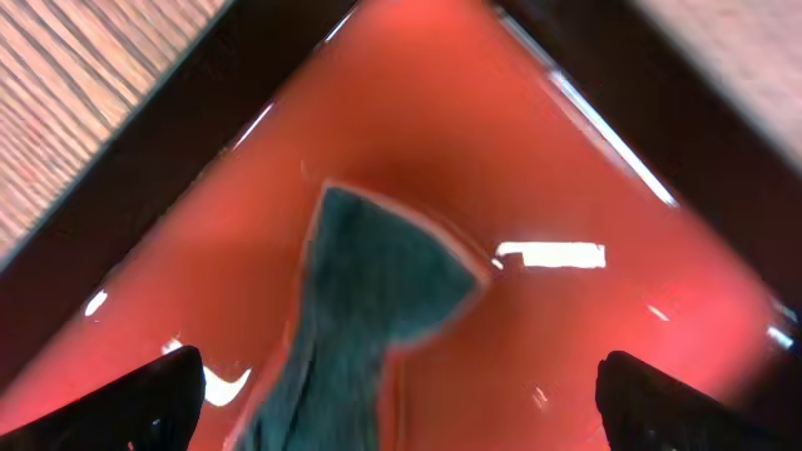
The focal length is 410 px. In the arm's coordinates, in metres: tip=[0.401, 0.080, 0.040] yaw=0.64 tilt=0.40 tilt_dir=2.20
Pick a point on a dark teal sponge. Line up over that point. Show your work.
Dark teal sponge: at (376, 300)
Where the gripper would land: (399, 325)
Error right in the image ≈ -0.008 m
Error up in the image ≈ 0.008 m
Image right, in the arm's axes = (cos(yaw), sin(yaw)) = (cos(0.64), sin(0.64)) = (0.802, 0.597)
Image up, in the arm's axes = (-sin(yaw), cos(yaw)) = (-0.597, 0.802)
Move = error right × image right + error up × image up = -0.008 × (0.802, 0.597) + 0.008 × (-0.597, 0.802) = (-0.011, 0.002) m
Target = tip + move = (0.401, 0.080) + (-0.011, 0.002) = (0.390, 0.082) m
Distance to move = √((-0.011)² + 0.002²) = 0.011 m
Lined up before moving (within 0.02 m)? 0.011 < 0.02, so yes
